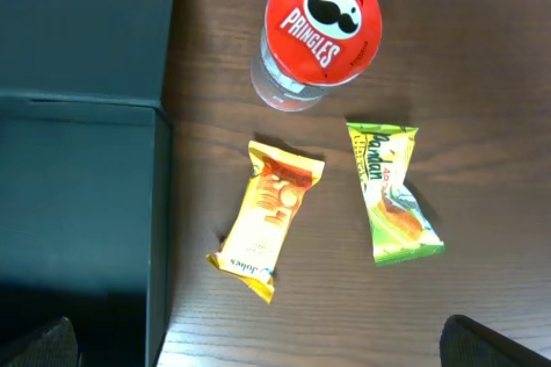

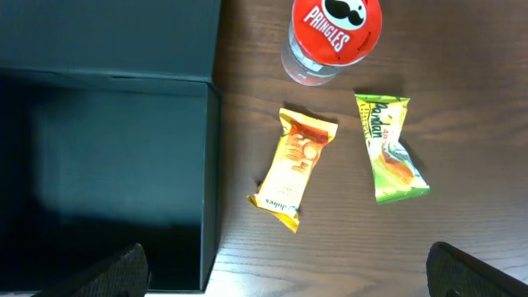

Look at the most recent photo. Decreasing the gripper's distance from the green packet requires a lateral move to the right.
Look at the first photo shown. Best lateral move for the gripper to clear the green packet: left.
